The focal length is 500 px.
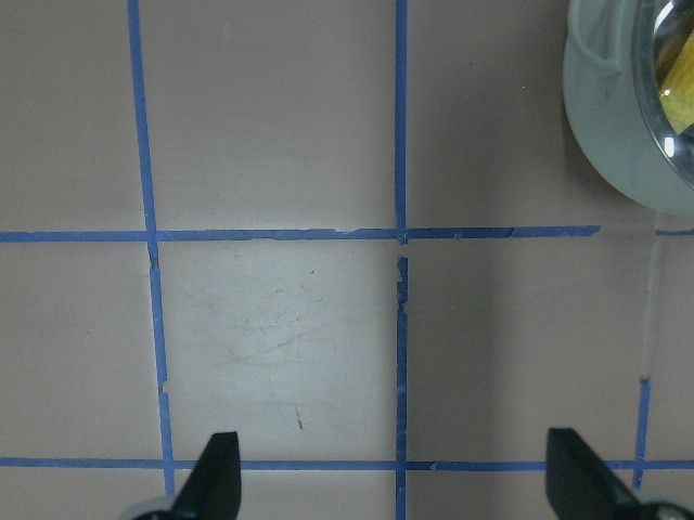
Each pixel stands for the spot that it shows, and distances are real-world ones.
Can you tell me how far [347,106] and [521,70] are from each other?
0.156m

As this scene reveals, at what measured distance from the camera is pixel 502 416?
49.8 cm

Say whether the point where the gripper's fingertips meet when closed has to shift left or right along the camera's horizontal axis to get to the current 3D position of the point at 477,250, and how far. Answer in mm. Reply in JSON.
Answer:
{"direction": "right", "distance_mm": 107}

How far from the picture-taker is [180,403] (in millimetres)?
505

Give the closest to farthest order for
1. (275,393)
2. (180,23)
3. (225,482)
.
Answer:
1. (225,482)
2. (180,23)
3. (275,393)

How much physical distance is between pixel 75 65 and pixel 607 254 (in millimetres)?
517

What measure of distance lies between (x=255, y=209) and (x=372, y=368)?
0.191 meters

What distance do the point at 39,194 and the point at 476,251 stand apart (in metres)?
0.415

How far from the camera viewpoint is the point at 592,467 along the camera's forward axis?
0.120 metres

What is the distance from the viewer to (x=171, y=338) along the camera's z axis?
0.493m

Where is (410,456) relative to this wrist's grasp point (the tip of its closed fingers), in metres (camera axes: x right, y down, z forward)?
(0.049, 0.139, 0.348)

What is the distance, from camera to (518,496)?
0.512m

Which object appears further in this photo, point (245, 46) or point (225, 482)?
point (245, 46)

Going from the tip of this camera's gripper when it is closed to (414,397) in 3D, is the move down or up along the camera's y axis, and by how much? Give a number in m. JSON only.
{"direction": "down", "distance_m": 0.076}

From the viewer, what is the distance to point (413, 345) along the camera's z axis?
1.601 feet

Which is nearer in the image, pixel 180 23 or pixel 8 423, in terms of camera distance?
pixel 180 23

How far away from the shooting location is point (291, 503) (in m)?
0.520

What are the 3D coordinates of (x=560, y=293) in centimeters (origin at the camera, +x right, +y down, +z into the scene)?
(19.9, 2.9, 47.6)

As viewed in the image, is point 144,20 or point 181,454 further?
point 181,454

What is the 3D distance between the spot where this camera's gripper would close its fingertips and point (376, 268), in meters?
0.320

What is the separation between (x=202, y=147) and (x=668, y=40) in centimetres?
39.6

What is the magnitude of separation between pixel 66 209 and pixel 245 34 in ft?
0.768

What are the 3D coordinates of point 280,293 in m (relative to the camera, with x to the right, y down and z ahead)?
(-0.067, 0.030, 0.481)

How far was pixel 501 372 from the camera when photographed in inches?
19.31

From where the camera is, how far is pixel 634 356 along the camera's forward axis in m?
0.485

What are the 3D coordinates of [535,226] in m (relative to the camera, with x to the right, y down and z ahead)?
(0.172, -0.033, 0.466)

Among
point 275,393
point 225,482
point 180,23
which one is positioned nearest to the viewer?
point 225,482
